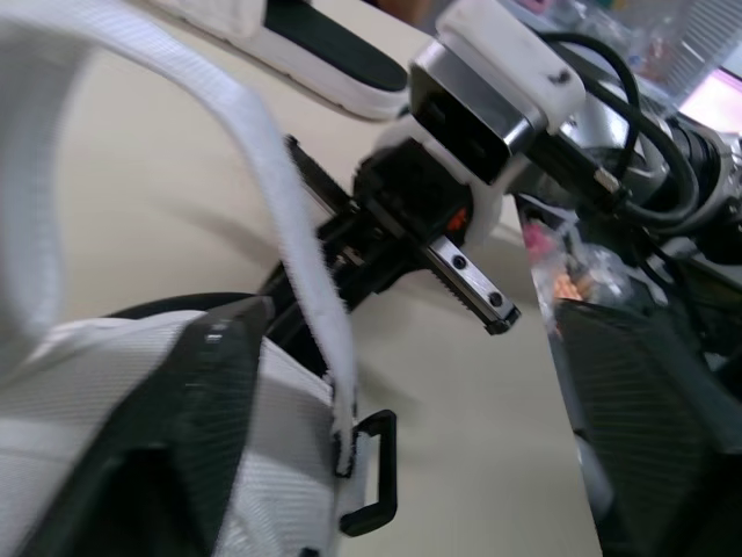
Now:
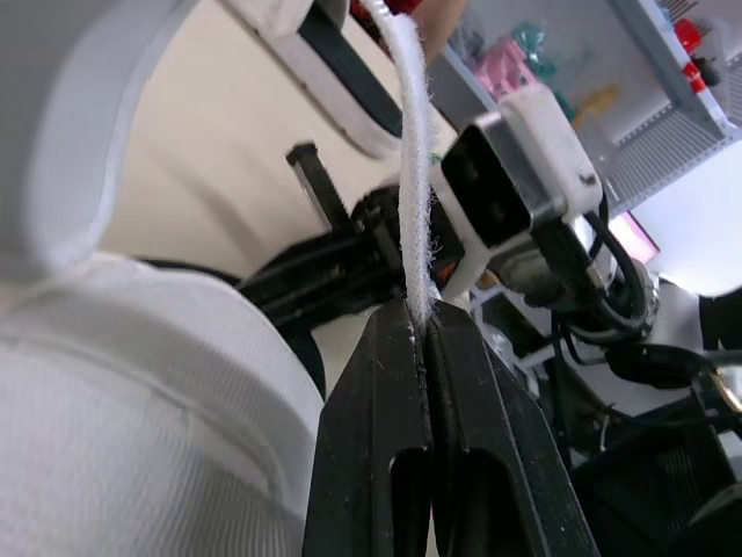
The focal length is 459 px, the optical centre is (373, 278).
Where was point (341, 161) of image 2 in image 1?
[343, 139]
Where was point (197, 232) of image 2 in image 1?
[205, 260]
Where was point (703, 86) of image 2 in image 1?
out of view
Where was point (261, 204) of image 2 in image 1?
[266, 211]
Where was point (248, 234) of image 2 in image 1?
[258, 245]
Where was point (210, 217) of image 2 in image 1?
[215, 241]
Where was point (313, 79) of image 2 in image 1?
[295, 66]
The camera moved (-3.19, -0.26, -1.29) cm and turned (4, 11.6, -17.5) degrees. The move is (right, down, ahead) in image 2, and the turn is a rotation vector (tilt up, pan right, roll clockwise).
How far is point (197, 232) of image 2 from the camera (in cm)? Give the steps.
Match in image 1: (205, 260)
Lens distortion: small
Without the rotation = (205, 260) rotated by (-4, -11.6, 17.5) degrees = (102, 222)
Disparity in x = 102 - 197 = -95 px
Pixels from centre = 102 - 373 = -271 px
Depth = (focal length * move right - pixels from centre * move ahead) / disparity = (459 * (-3.19) - (-271) * (-1.29)) / (-95) = (-1464.21 - 349.59) / (-95) = -1813.8 / (-95) = 19.1 cm
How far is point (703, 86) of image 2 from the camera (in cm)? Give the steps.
Match in image 1: out of view, so can't triangulate
Estimated depth: about 118.0 cm
